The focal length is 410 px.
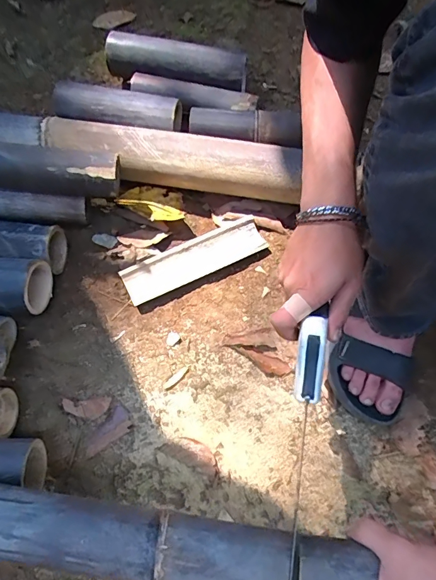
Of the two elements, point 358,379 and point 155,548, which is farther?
point 358,379

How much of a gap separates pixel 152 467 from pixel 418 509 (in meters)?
0.318

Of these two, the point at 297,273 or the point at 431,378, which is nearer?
the point at 297,273

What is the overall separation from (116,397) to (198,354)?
126 millimetres

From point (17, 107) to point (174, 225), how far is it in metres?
0.444

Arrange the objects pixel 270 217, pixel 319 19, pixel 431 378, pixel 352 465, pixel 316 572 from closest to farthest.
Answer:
1. pixel 316 572
2. pixel 319 19
3. pixel 352 465
4. pixel 431 378
5. pixel 270 217

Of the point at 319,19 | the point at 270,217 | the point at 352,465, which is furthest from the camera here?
the point at 270,217

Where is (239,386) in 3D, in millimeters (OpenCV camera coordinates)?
(30, 133, 564)

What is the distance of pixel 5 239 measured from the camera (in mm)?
597

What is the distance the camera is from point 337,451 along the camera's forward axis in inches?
20.50

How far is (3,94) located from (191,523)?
874 mm

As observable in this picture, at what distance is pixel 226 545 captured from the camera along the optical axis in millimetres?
325

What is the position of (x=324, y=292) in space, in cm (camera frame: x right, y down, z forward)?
(9.8, 0.2, 37.8)

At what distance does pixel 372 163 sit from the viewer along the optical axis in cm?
30.4

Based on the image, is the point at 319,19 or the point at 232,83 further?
the point at 232,83

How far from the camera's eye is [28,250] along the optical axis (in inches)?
23.56

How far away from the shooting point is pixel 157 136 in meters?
0.645

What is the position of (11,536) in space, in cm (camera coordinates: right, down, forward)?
(-16.8, 20.1, 33.4)

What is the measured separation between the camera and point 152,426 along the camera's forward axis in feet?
1.776

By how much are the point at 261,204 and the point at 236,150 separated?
0.096m

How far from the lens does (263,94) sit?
0.788 m

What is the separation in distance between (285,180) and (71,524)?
505 mm

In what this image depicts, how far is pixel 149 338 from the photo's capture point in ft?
1.978
